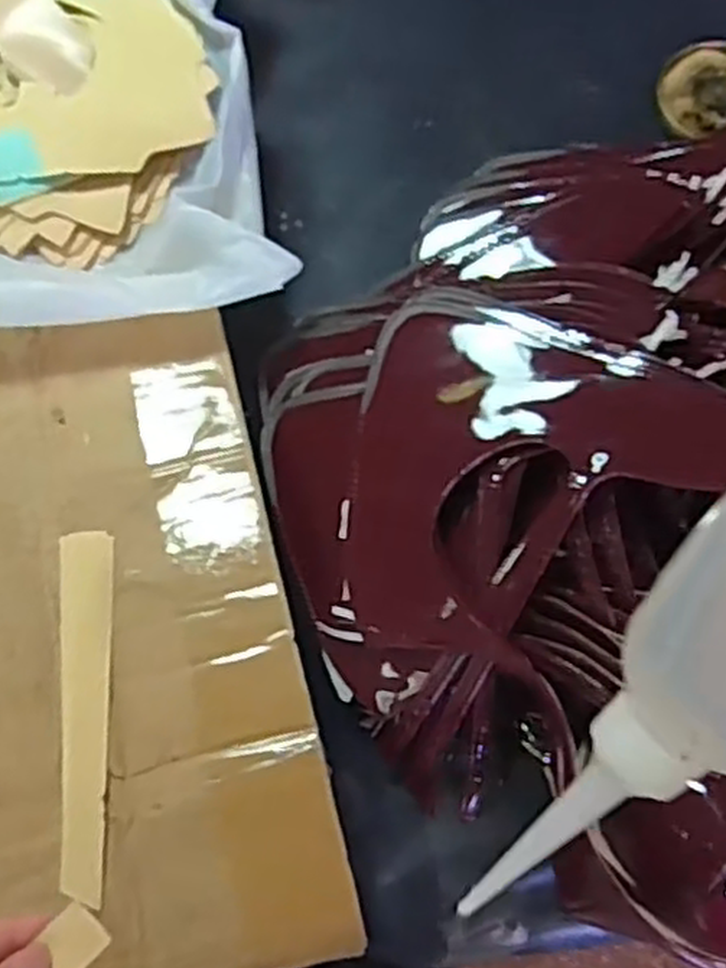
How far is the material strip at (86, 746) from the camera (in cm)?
43.9
